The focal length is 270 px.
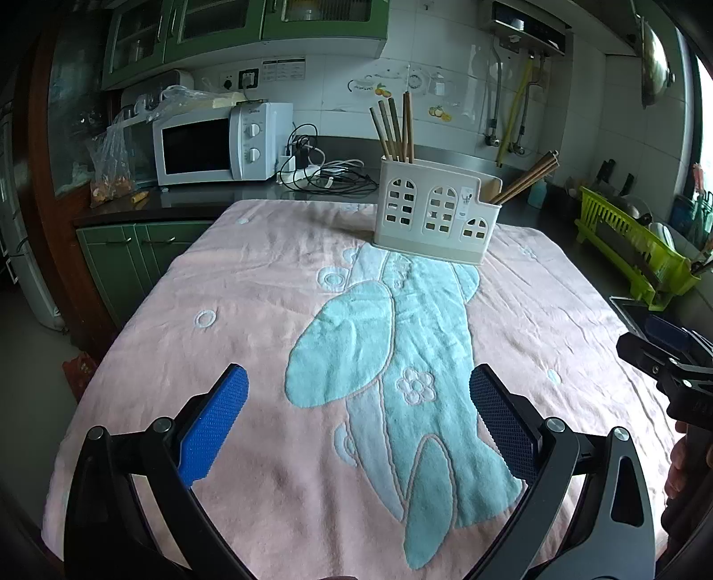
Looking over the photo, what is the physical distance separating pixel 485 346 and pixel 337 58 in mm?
1099

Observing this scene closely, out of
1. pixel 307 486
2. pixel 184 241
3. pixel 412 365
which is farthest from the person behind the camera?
pixel 184 241

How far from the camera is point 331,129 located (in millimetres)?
969

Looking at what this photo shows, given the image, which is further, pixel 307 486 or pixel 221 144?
pixel 221 144

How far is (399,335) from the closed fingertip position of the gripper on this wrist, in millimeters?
164

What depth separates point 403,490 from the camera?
0.159 m

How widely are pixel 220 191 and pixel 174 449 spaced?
31.77 inches

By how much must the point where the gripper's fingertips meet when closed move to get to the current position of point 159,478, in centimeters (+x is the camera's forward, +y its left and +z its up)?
(-8.9, 4.8, -1.2)

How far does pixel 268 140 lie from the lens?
0.682 m

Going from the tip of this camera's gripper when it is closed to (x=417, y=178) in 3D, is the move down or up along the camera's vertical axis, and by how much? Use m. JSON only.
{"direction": "up", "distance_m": 0.193}

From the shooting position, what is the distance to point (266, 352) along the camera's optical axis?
251 millimetres

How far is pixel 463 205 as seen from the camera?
0.376 meters

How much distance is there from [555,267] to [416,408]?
1.501 feet

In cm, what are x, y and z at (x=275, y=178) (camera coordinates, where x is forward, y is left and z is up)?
(80.3, 26.7, 35.0)

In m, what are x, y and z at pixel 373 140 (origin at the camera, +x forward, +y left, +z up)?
(0.988, -0.058, 0.589)

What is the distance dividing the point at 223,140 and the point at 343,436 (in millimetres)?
821

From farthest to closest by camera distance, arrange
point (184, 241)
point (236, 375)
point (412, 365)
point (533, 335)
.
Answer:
1. point (184, 241)
2. point (533, 335)
3. point (412, 365)
4. point (236, 375)

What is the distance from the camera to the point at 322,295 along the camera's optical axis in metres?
0.330

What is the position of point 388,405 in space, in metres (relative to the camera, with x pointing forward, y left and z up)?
(0.220, -0.025, -0.100)

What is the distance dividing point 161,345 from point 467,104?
4.052ft

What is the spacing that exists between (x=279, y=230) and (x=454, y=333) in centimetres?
33.5

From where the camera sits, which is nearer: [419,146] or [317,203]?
[317,203]

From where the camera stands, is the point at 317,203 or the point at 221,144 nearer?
the point at 317,203

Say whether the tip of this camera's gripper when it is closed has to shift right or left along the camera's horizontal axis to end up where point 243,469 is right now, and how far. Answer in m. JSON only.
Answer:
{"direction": "left", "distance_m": 0.085}

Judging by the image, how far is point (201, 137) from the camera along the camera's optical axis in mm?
647

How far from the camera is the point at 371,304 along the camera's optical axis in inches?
12.64

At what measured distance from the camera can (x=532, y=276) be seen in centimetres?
42.1
